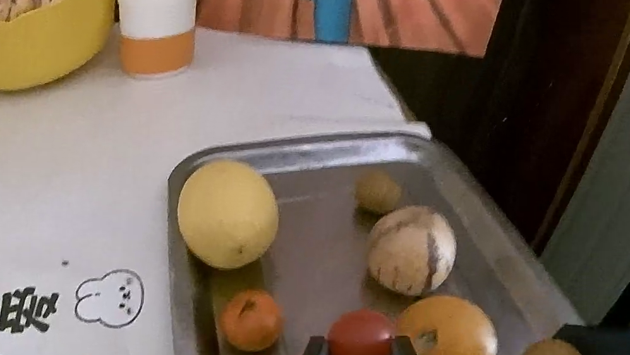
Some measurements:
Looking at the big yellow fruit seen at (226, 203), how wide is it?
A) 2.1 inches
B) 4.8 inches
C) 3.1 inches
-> A
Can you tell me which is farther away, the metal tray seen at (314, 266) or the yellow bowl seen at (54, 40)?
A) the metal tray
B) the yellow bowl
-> B
